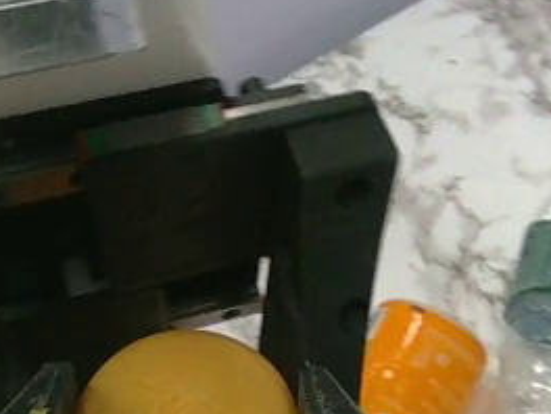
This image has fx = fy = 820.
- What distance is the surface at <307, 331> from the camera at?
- 18.0 centimetres
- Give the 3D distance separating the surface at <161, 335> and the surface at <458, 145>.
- 47.8 centimetres
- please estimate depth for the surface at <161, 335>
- 14.5 centimetres
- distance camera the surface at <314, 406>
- 11.8 centimetres
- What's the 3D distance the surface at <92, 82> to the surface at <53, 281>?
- 5.6 centimetres
